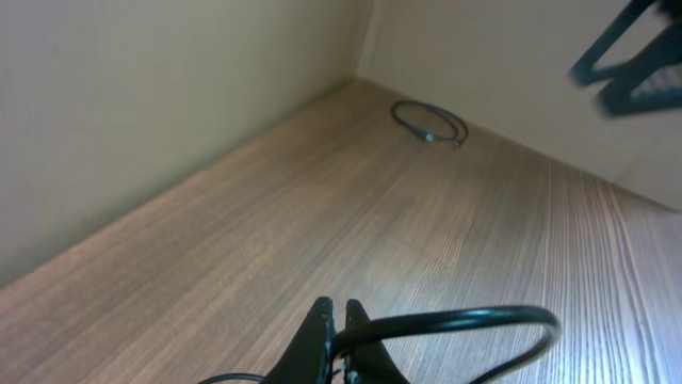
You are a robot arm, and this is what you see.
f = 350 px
farther item, the spot at pixel (75, 260) vs the spot at pixel (621, 237): the spot at pixel (621, 237)
farther from viewpoint the spot at pixel (32, 179) vs the spot at pixel (461, 96): the spot at pixel (461, 96)
dist the spot at pixel (567, 367) to the spot at pixel (621, 237): 347 millimeters
